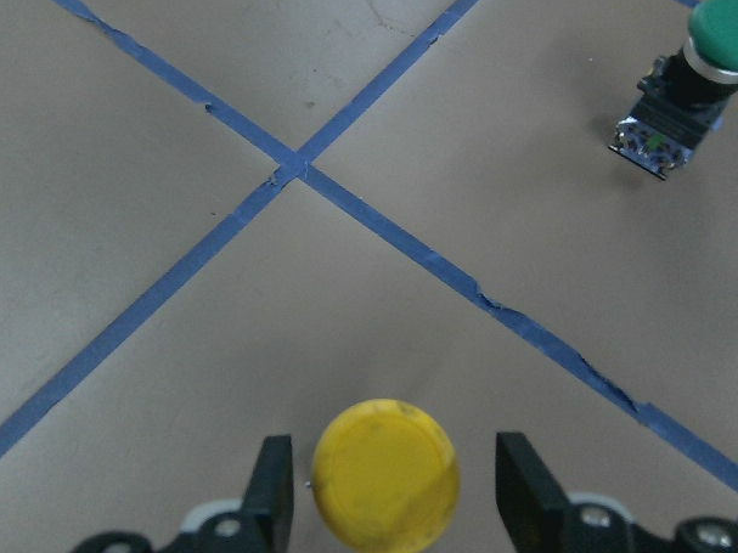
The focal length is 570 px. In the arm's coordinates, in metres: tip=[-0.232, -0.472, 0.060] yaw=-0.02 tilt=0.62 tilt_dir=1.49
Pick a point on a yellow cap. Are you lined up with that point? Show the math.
Yellow cap: pixel (386, 480)
Spot straight below the gripper: (392, 464)
Error right in the picture ~ -0.004 m
Error up in the picture ~ -0.006 m
Picture right, in the arm's axes = (cos(yaw), sin(yaw)) = (cos(-0.02), sin(-0.02)) = (1.000, -0.020)
Picture up, in the arm's axes = (-sin(yaw), cos(yaw)) = (0.020, 1.000)
Move = error right * picture right + error up * picture up = -0.004 * (1.000, -0.020) + (-0.006) * (0.020, 1.000) = (-0.004, -0.006) m
New position = tip + move = (-0.232, -0.472) + (-0.004, -0.006) = (-0.236, -0.478) m
Distance to move = sqrt((-0.004)**2 + (-0.006)**2) = 0.007 m
Lined up (within 0.02 m)? 0.007 < 0.02, so yes
